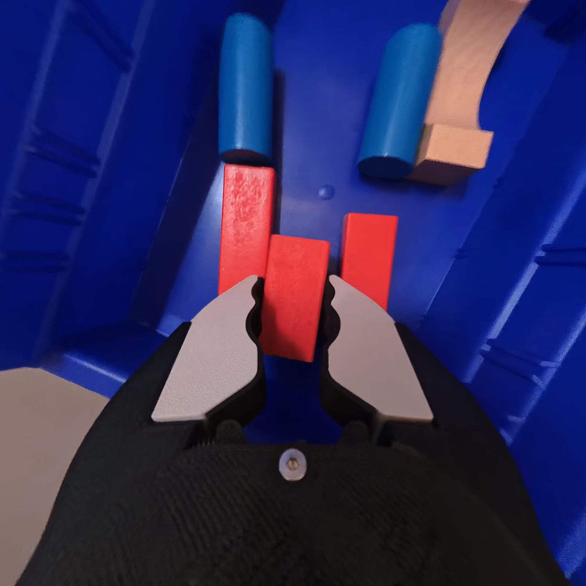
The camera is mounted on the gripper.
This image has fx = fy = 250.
1. Next: depth of point (519,312) minus depth of point (20,106). (in mm) Answer in JSON.
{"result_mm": 26}
2. From where this photo was taken, how far away is point (13,30) (mm)? Answer in JSON.
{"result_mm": 72}
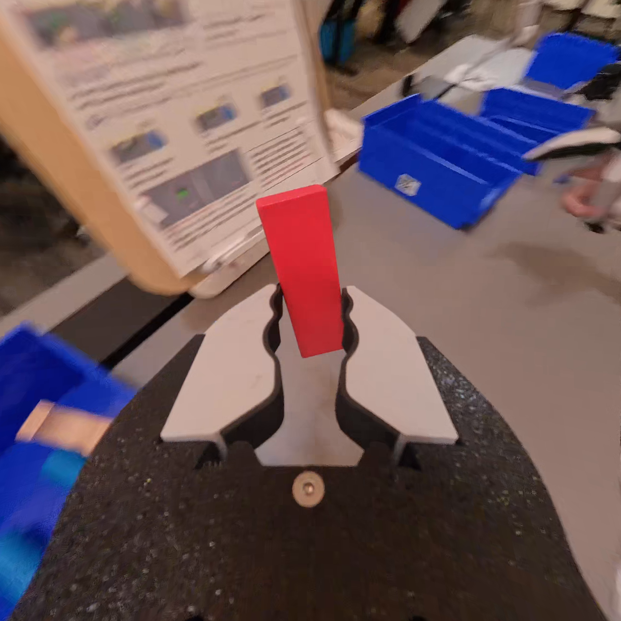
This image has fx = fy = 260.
3. From where this photo was taken, how far away is point (270,309) (mm)? Answer in JSON.
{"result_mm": 107}
